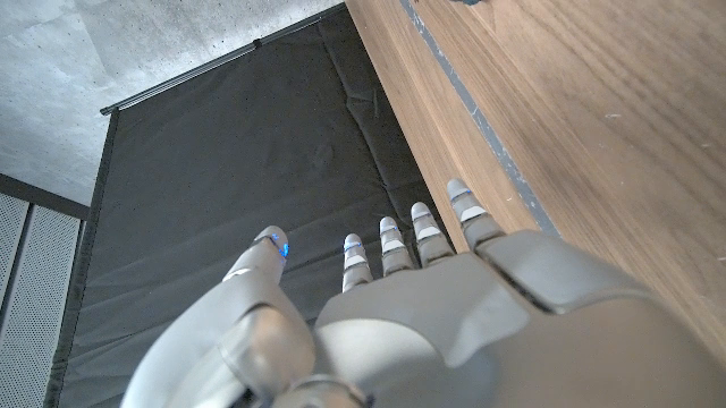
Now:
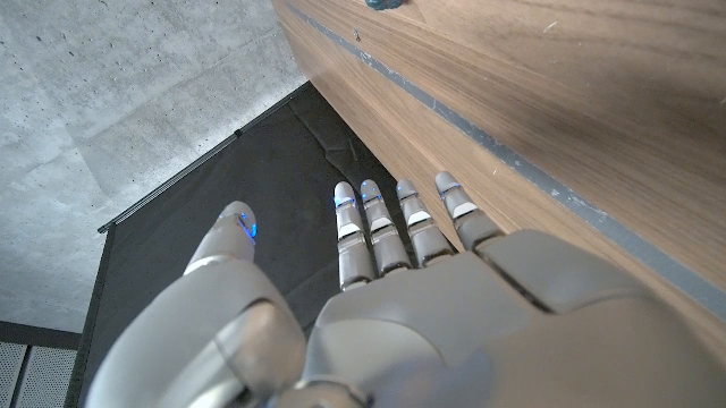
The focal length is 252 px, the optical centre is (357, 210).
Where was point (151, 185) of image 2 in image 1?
[158, 76]
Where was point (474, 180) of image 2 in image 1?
[487, 195]
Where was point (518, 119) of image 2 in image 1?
[549, 172]
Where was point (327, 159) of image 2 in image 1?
[347, 107]
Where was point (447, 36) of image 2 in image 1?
[512, 59]
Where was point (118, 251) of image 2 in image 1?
[123, 139]
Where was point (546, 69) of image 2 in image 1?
[592, 147]
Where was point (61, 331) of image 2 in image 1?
[63, 197]
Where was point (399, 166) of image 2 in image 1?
[419, 141]
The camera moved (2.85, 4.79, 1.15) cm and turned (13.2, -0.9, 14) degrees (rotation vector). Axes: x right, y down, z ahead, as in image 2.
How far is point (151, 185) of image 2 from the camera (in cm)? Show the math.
Match in image 1: (158, 76)
Lens distortion: small, but non-square pixels can throw off triangulation
Estimated depth ~ 100.1 cm
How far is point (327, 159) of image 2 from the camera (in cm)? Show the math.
Match in image 1: (347, 107)
Lens distortion: small, but non-square pixels can throw off triangulation
Estimated depth ~ 75.9 cm
